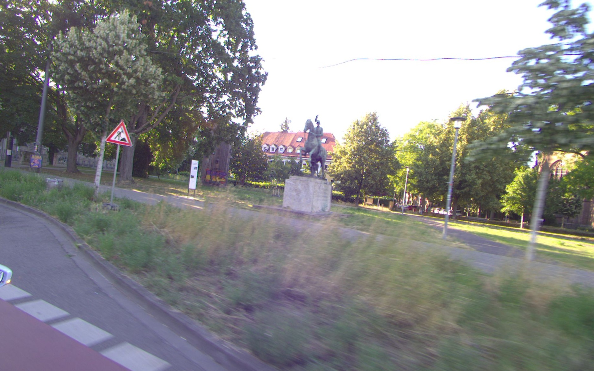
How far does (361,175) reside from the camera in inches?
1630

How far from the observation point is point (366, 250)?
5.38 metres

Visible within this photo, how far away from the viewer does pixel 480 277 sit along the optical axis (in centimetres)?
567

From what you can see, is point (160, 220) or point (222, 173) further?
point (222, 173)

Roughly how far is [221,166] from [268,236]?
35.3m

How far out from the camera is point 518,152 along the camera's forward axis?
5.95 meters

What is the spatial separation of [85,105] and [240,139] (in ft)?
52.9

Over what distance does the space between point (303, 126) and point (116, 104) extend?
27.4 feet

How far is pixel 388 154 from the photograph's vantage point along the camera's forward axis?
37.8 meters

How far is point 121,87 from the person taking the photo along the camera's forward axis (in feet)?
34.5

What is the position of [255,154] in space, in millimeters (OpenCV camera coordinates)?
(-7401, -6436, 52109)

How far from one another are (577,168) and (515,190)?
629 centimetres

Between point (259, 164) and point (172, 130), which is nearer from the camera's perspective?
point (172, 130)

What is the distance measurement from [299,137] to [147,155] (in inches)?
1588

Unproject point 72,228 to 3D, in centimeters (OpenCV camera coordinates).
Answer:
(-502, 75, 679)

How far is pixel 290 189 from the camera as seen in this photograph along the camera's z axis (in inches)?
628

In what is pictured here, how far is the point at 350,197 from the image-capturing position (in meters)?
41.7

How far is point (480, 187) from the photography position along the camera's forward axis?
1339 inches

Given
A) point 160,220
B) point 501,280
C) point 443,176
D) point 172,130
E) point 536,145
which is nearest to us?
point 501,280

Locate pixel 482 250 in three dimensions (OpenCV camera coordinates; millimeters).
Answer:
(6496, 1919, 10774)

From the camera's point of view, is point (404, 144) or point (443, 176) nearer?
point (443, 176)

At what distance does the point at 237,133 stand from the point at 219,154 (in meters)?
17.0

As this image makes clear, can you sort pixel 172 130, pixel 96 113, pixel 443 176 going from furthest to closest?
1. pixel 443 176
2. pixel 172 130
3. pixel 96 113
